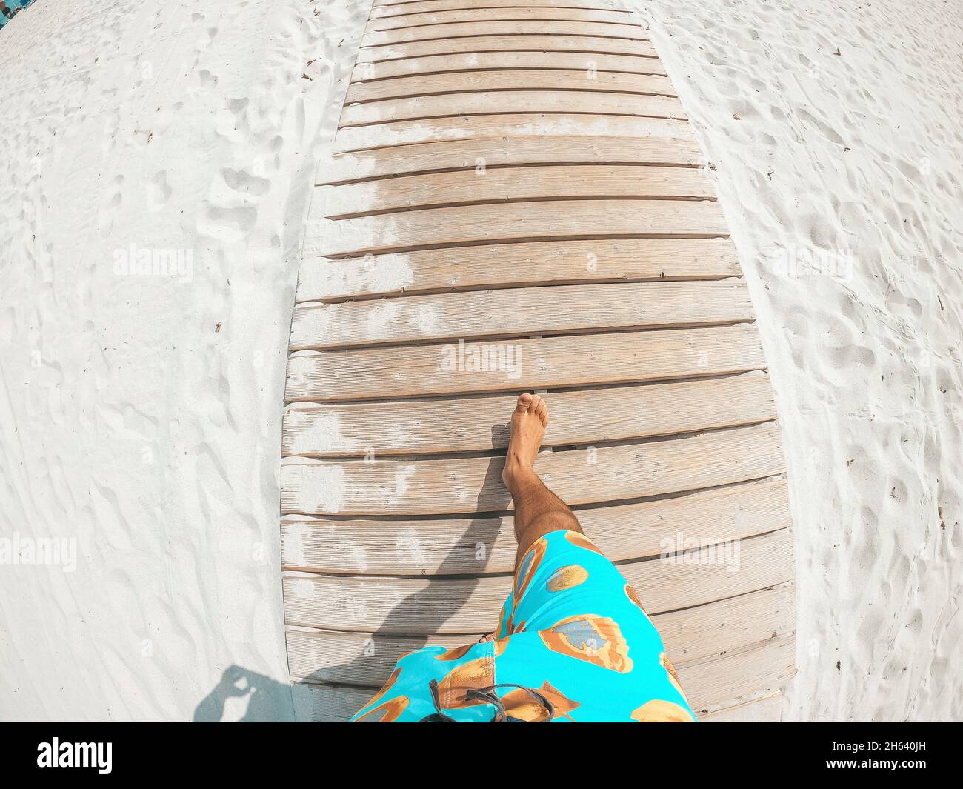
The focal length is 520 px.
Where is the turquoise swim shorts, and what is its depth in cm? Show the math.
Location: (545, 652)
Opposite edges: (352, 718), (655, 629)
Apparent size = sqrt((655 - 352)^2 + (718 - 629)^2) = 316 px
True size ≈ 40.0 cm
Distance = focal length * true size / apparent size = 520 * 40.0 / 316 = 65.8 cm
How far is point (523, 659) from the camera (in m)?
0.640
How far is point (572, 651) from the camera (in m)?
0.656
